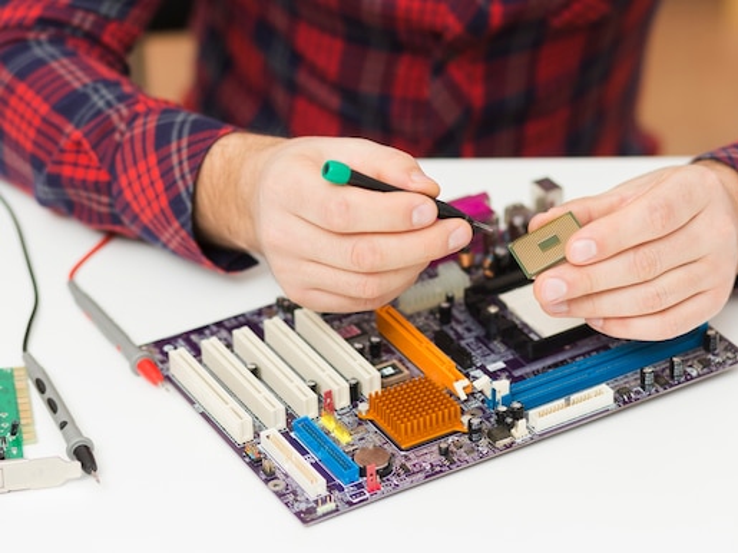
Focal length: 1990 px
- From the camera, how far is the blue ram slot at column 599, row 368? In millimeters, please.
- It's about 994 millimeters away.
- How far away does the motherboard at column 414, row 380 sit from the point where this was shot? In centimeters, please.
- The camera is 98 centimeters from the motherboard at column 414, row 380.
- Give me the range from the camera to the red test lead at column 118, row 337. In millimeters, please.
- About 1029 millimeters from the camera.
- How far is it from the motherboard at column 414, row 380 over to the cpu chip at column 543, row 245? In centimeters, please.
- Approximately 9 centimeters.
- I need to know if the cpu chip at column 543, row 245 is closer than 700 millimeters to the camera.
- no
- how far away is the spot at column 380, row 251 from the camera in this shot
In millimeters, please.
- Somewhere near 976 millimeters.
